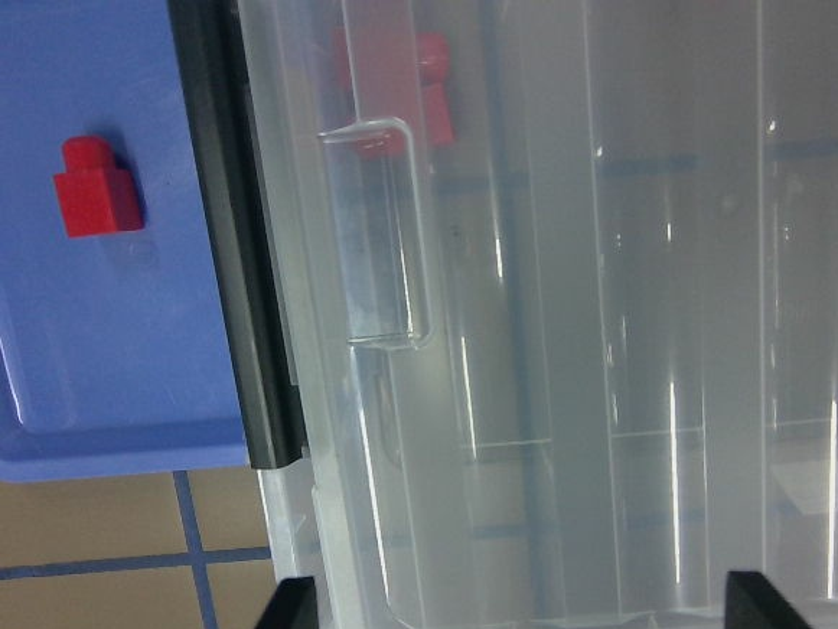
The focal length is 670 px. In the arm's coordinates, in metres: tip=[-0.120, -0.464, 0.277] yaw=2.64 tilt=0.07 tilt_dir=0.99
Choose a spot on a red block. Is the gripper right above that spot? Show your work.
Red block: at (97, 188)
Going straight down, the gripper lands at: (489, 357)
Offset right in the picture: about -0.228 m
Offset up in the picture: about 0.112 m
Picture right, in the arm's axes = (cos(yaw), sin(yaw)) = (cos(2.64), sin(2.64)) = (-0.877, 0.481)
Picture up, in the arm's axes = (-sin(yaw), cos(yaw)) = (-0.481, -0.877)
Move = offset right * picture right + offset up * picture up = -0.228 * (-0.877, 0.481) + 0.112 * (-0.481, -0.877) = (0.146, -0.208) m
Goal = tip + move = (-0.120, -0.464) + (0.146, -0.208) = (0.026, -0.672) m
Distance to move = sqrt(0.146^2 + (-0.208)^2) = 0.254 m
Lined up (within 0.02 m)? 0.254 >= 0.02, so no
